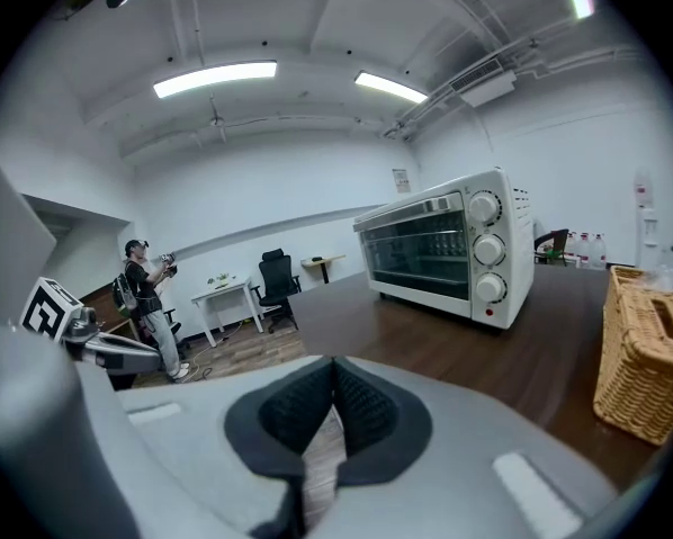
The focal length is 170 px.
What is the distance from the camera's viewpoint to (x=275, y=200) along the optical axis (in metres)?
2.550

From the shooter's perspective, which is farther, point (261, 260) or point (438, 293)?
point (261, 260)

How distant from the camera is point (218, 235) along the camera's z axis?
227.4 cm

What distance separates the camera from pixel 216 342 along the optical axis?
2075mm

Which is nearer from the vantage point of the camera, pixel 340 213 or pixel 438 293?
pixel 438 293

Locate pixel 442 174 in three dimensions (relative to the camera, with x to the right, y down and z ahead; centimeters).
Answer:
(237.3, -212.5, 317.5)

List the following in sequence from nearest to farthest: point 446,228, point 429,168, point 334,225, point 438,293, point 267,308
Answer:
point 446,228 < point 438,293 < point 267,308 < point 334,225 < point 429,168

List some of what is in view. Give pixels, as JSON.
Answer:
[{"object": "person", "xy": [146, 302]}]

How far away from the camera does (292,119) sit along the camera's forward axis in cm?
218.3

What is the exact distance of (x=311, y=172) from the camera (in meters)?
2.726

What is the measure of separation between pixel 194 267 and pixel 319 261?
1.978 meters

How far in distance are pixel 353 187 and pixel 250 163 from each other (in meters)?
1.869

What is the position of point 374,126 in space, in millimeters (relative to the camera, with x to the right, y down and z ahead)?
(780, -2961, 2889)

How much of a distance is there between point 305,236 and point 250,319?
5.435 ft

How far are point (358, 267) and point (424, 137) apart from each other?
3474mm

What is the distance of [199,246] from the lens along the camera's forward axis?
2.201 metres

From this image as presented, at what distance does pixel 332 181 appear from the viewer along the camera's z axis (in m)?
2.885

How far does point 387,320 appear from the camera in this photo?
0.406 metres
